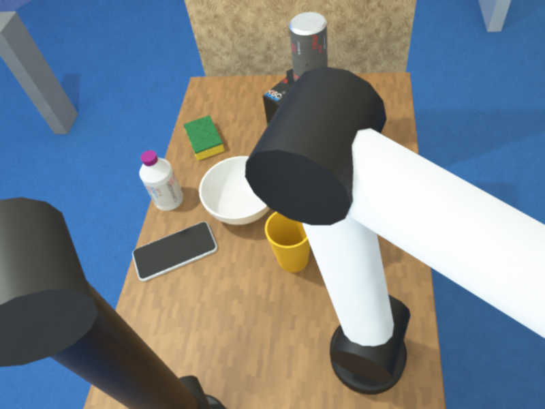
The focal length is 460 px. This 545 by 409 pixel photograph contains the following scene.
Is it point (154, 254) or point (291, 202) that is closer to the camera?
point (291, 202)

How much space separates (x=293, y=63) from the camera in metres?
0.846

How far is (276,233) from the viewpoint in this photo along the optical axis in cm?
82.4

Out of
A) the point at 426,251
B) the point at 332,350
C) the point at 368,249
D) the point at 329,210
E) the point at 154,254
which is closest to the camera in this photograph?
the point at 426,251

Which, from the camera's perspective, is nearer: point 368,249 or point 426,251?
point 426,251

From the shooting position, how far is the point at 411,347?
29.20 inches

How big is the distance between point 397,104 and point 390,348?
2.118 ft

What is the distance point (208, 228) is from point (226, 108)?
362mm

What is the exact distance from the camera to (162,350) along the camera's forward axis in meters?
0.784

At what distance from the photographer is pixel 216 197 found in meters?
0.945

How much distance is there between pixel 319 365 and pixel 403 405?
0.458ft

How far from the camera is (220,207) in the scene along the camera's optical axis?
0.939m

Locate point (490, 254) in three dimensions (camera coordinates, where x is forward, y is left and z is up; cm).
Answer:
(31.0, -14.9, -3.4)

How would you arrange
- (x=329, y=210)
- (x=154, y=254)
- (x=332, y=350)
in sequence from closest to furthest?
(x=329, y=210)
(x=332, y=350)
(x=154, y=254)

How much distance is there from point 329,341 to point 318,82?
51.6 cm

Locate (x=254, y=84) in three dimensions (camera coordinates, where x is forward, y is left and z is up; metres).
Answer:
(1.176, 0.047, 0.309)

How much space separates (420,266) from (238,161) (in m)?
0.412

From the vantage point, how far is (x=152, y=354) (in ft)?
1.461

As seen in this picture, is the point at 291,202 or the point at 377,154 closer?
the point at 377,154

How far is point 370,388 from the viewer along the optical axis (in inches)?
26.78

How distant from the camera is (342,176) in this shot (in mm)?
331

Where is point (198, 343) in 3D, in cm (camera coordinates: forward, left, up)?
(78.5, 12.7, -23.9)

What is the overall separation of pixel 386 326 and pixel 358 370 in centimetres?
10.5
